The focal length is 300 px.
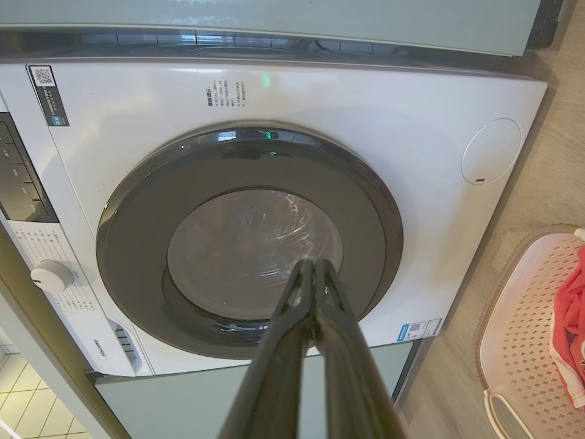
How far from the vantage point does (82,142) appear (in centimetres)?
40.6

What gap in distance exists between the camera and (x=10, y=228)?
46.4 centimetres

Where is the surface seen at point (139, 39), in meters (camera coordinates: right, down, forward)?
(-0.197, -0.232, 0.388)

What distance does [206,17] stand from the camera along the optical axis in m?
0.357

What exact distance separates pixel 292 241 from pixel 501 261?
42.0 cm

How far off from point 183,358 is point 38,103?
1.723 feet

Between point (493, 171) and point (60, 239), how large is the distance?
716 mm

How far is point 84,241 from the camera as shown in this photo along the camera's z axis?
0.482m

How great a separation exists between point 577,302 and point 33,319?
850 millimetres

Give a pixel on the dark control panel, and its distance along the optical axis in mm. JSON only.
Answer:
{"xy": [8, 171], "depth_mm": 419}

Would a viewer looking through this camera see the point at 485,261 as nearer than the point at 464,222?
No

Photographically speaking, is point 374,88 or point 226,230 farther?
point 226,230

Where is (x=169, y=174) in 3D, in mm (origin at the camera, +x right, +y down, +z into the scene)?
(-160, -58, 399)

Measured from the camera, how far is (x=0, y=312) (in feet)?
1.666

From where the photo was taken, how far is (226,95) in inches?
15.33

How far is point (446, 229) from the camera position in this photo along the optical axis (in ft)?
1.800

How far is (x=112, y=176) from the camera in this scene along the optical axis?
431 mm

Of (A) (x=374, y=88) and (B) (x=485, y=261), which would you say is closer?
(A) (x=374, y=88)
